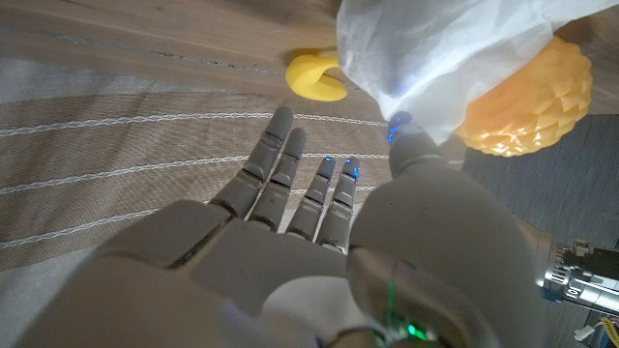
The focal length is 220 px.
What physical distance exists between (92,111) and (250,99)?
0.337 m

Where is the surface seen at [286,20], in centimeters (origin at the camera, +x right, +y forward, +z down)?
(-2.0, 16.8, -11.5)

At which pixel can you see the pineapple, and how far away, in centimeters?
(532,97), 13.9 centimeters

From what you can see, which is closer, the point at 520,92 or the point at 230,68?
the point at 520,92

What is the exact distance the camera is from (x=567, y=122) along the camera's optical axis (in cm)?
15.2

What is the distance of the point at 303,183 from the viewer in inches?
26.70

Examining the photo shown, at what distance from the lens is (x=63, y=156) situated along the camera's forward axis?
46.8 cm

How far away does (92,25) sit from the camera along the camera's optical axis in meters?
0.208

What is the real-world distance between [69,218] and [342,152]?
706 millimetres

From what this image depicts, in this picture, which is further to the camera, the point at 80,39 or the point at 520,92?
the point at 80,39

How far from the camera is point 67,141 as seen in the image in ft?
1.527

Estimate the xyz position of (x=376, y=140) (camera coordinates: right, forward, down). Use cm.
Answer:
(21.8, 74.3, -13.0)

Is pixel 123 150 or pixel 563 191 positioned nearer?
pixel 123 150

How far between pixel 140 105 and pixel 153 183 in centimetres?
17.0

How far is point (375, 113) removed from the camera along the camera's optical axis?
28.47 inches

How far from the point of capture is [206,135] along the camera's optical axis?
21.98 inches

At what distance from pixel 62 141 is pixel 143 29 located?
0.456 meters

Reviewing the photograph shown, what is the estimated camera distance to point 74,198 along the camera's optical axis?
1.602 feet
